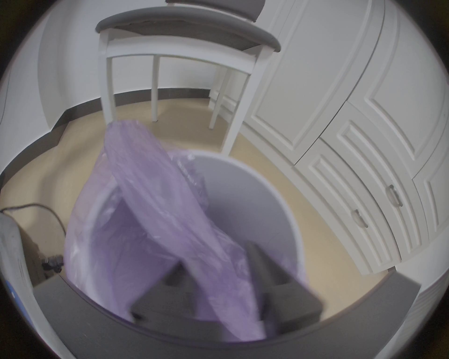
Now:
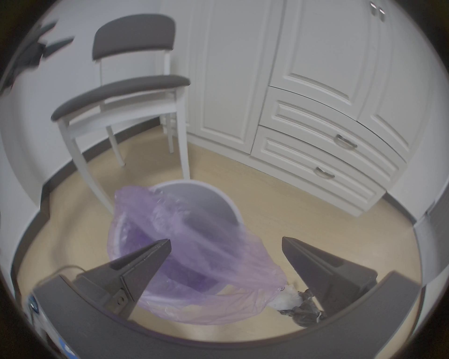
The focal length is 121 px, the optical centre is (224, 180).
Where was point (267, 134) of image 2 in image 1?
[323, 150]
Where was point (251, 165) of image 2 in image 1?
[289, 177]
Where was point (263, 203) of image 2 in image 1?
hidden
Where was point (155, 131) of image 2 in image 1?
[200, 102]
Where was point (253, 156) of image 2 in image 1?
[297, 168]
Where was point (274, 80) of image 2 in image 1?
[354, 97]
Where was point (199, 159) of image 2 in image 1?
[237, 146]
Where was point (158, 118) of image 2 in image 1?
[209, 90]
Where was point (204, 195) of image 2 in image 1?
[253, 192]
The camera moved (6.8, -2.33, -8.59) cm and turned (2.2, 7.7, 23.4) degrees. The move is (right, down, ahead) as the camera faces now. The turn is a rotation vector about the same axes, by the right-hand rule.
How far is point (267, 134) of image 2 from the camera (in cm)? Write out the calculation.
Same point in image 1: (323, 150)
Lens distortion: too large to triangulate
Estimated depth ≈ 55.1 cm
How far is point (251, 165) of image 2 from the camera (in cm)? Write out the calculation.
Same point in image 1: (289, 177)
Lens distortion: too large to triangulate
Estimated depth ≈ 71.8 cm
